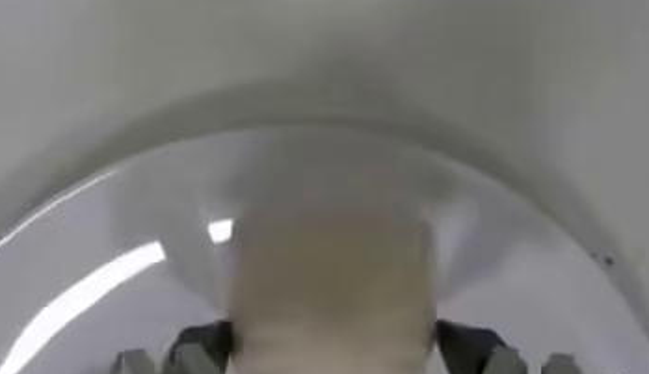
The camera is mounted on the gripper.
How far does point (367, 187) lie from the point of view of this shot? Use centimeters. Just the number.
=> 22.7
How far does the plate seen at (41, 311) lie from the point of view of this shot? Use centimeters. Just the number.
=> 21.7
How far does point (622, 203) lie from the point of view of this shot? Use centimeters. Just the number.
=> 26.3
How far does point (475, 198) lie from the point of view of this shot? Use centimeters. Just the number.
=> 23.4
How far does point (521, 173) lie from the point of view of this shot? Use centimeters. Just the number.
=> 25.8
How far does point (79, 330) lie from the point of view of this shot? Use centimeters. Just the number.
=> 22.2
